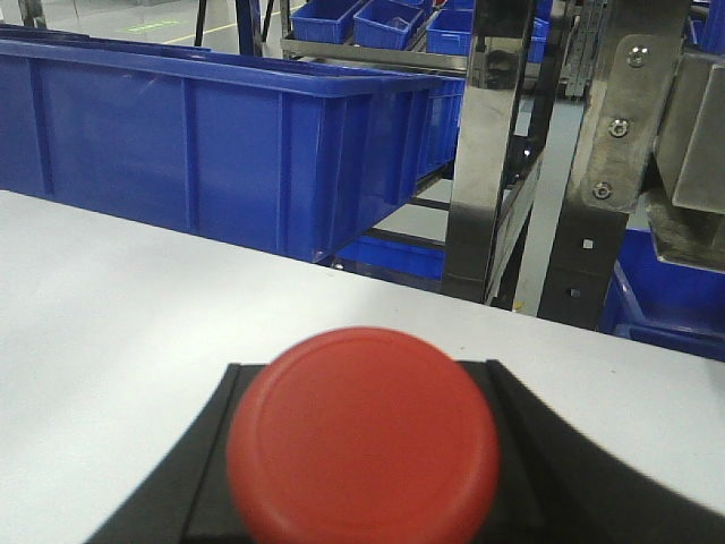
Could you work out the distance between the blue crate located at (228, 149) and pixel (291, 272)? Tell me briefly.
Just about 152 millimeters.
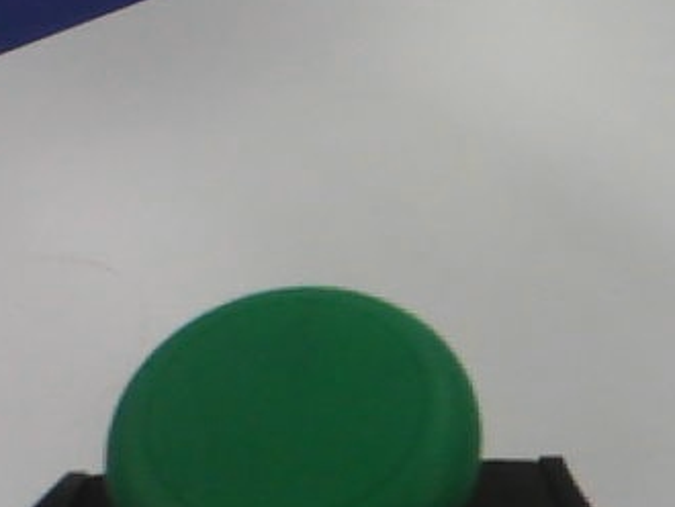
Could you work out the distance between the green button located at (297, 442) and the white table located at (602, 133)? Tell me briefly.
Just about 190 millimeters.
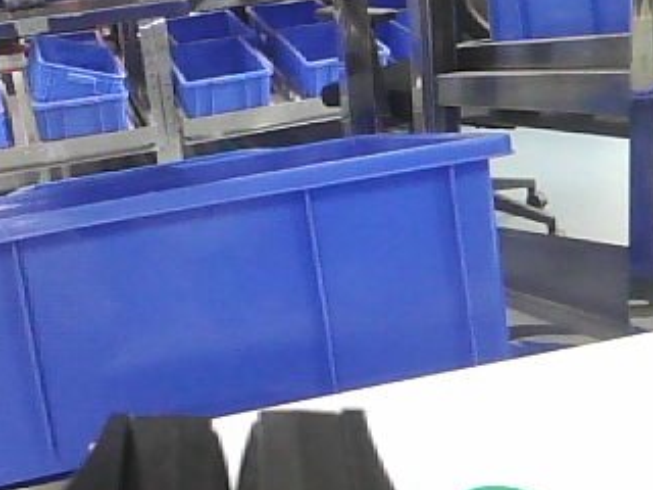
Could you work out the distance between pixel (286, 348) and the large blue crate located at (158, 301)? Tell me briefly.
Just about 93 millimeters.
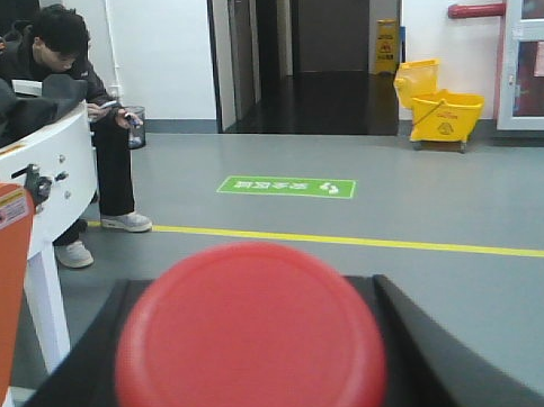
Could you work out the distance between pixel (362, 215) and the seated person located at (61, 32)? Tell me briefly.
Just about 1596 millimeters.
